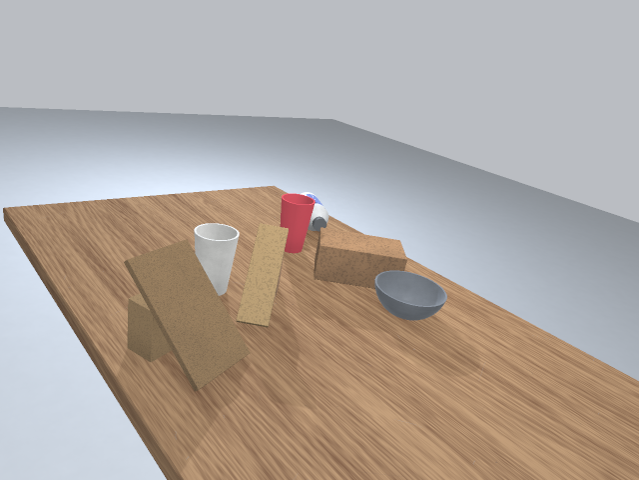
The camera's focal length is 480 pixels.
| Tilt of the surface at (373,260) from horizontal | 90 degrees |
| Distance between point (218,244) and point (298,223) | 25 centimetres |
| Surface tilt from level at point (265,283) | 43 degrees |
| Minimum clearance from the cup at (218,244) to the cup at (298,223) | 18 centimetres |
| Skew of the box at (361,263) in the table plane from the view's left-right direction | 1 degree |
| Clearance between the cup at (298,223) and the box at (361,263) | 3 centimetres |
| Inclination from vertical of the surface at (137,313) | 0 degrees |
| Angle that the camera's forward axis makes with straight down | 68 degrees |
